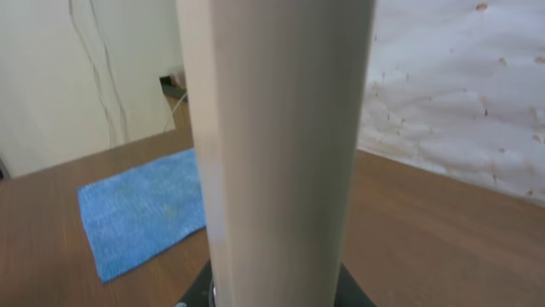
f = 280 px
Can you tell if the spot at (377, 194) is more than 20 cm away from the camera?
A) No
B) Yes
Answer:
B
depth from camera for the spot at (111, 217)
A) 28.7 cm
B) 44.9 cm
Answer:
B
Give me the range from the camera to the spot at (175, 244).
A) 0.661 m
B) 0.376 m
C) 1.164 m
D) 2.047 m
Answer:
B
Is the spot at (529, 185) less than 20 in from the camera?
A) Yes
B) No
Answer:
A
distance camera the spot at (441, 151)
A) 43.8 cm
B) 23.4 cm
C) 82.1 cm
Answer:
A
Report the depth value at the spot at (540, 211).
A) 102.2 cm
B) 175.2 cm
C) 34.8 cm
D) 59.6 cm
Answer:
C
